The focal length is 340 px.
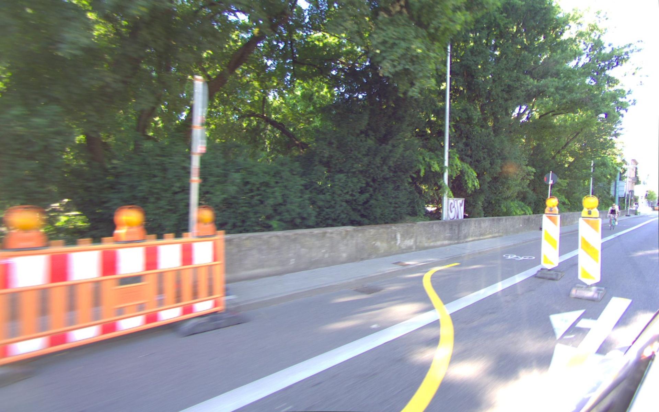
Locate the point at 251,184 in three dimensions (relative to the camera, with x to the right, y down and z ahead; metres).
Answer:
(-1.57, -0.36, 7.26)

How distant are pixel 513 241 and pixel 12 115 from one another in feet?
45.0

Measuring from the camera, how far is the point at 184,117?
9.33m

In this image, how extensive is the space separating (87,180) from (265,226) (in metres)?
3.52

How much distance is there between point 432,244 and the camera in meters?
10.1

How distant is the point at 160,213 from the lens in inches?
246

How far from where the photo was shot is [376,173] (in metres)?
10.1

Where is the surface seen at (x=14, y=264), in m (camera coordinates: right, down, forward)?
(-2.62, 0.51, 2.88)

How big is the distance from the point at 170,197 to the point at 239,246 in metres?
1.75

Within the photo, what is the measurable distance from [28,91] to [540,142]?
2455 centimetres

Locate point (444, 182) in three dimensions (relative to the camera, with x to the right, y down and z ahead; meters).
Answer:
(4.13, -0.65, 11.79)

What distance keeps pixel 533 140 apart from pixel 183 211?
21738 millimetres

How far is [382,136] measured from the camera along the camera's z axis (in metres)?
11.1

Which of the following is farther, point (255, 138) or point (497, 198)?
point (255, 138)

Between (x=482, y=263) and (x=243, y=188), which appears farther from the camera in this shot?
(x=482, y=263)

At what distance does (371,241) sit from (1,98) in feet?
23.7

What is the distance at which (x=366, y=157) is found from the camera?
949 cm

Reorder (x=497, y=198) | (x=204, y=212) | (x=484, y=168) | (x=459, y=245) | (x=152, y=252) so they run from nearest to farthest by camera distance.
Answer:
1. (x=152, y=252)
2. (x=204, y=212)
3. (x=459, y=245)
4. (x=484, y=168)
5. (x=497, y=198)

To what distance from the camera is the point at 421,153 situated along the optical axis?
11.8m

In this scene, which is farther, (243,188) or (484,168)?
(484,168)

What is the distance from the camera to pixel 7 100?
5.22m

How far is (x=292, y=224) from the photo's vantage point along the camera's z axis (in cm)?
802

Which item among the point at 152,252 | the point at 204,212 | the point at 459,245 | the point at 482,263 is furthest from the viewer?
the point at 459,245
